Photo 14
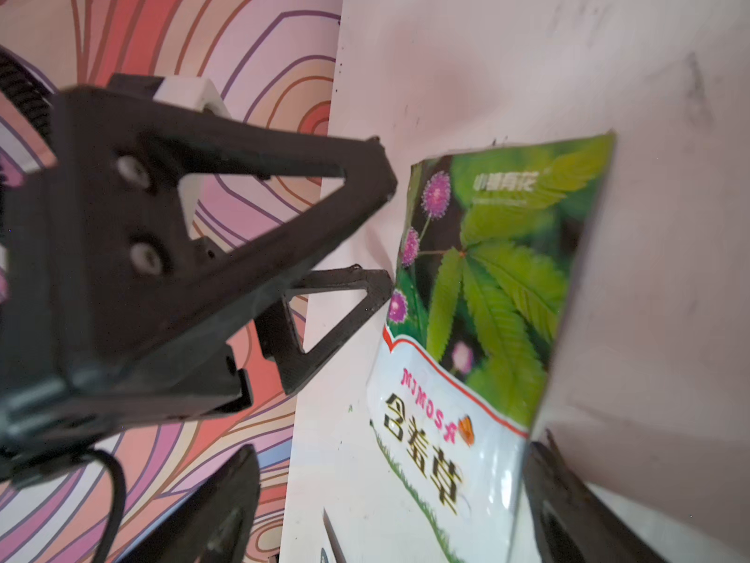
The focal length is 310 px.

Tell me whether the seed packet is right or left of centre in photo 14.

right

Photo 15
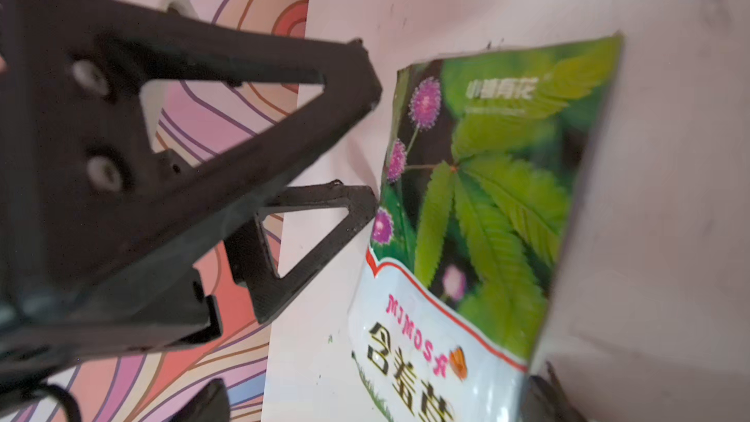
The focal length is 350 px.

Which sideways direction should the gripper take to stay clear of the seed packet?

left

